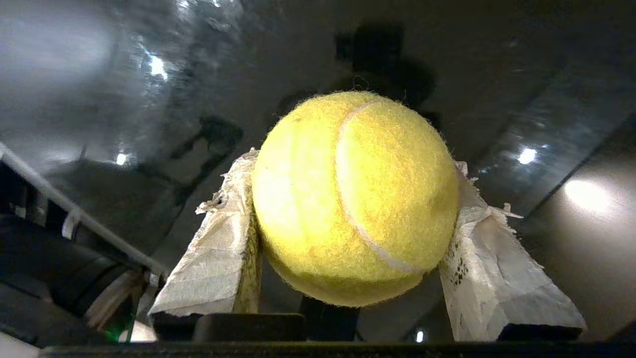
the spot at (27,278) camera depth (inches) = 12.0
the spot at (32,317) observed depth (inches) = 10.6
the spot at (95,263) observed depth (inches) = 13.9
